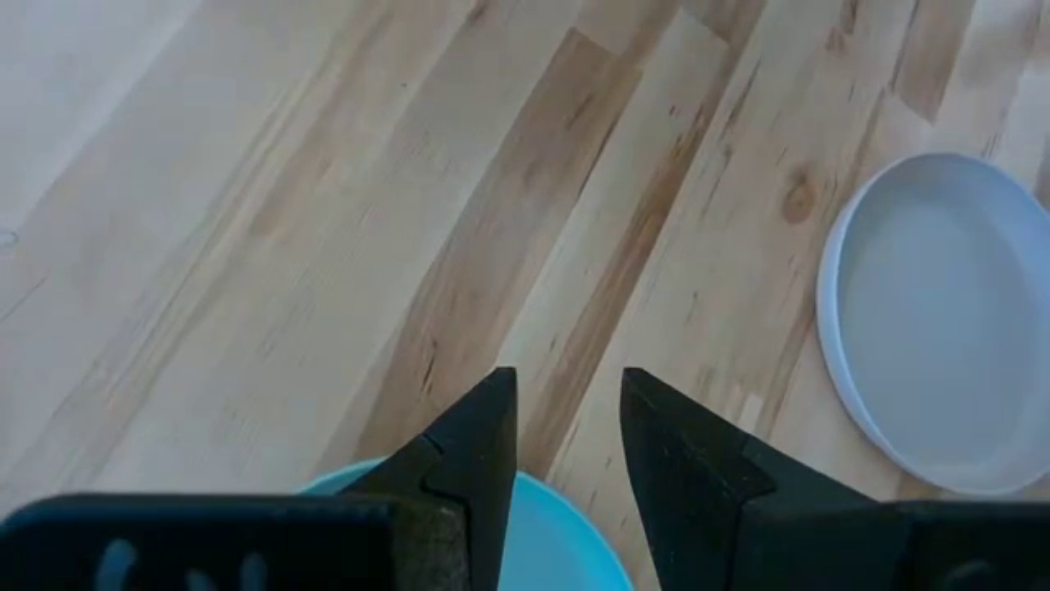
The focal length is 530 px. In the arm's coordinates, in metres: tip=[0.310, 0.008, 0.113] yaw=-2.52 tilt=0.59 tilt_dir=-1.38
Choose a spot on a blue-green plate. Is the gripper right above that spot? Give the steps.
Blue-green plate: at (573, 550)
Spot straight below the gripper: (475, 394)
Gap right in the image ≈ 0.041 m
Gap up in the image ≈ -0.064 m
Image right, in the arm's axes = (cos(yaw), sin(yaw)) = (cos(-2.52), sin(-2.52)) = (-0.813, -0.582)
Image up, in the arm's axes = (-sin(yaw), cos(yaw)) = (0.582, -0.813)
Move = gap right * image right + gap up * image up = 0.041 * (-0.813, -0.582) + (-0.064) * (0.582, -0.813) = (-0.071, 0.028) m
New position = tip + move = (0.310, 0.008) + (-0.071, 0.028) = (0.239, 0.036) m
Length of the move = sqrt((-0.071)^2 + 0.028^2) = 0.076 m
Lined up (within 0.02 m)? 0.076 >= 0.02, so no
